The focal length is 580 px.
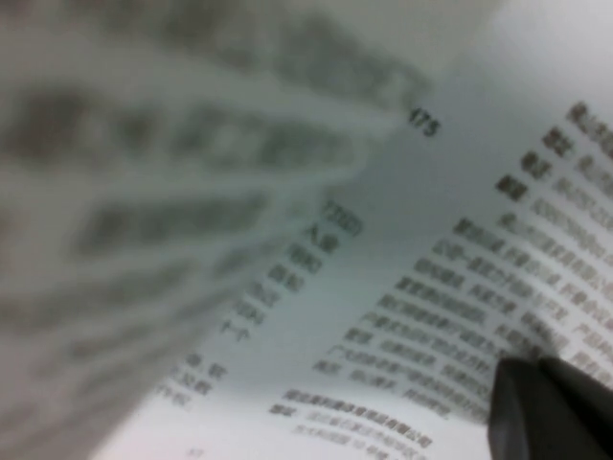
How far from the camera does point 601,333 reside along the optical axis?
0.113 meters

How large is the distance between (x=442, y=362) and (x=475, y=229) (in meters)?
0.031

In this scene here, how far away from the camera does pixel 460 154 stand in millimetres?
94

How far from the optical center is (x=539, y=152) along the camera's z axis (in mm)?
94

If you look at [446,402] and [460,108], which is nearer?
[460,108]

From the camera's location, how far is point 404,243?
0.331 feet

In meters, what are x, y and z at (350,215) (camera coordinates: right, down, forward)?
(0.008, -0.005, 0.099)

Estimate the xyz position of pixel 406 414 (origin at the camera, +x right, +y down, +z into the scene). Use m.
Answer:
(0.021, 0.036, 0.121)

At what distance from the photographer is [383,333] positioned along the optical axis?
0.362 feet

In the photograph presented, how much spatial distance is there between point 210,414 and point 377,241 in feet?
0.162

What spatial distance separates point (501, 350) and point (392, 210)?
0.130ft

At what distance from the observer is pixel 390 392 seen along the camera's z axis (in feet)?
0.387

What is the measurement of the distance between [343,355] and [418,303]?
17mm

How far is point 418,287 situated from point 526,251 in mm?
20

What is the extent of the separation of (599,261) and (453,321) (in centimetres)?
2.8

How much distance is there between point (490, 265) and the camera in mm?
105

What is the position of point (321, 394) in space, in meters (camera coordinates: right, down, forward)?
(0.003, 0.030, 0.115)

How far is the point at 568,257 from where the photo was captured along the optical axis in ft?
0.344

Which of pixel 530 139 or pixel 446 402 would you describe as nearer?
pixel 530 139

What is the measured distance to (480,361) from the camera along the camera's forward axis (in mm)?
117
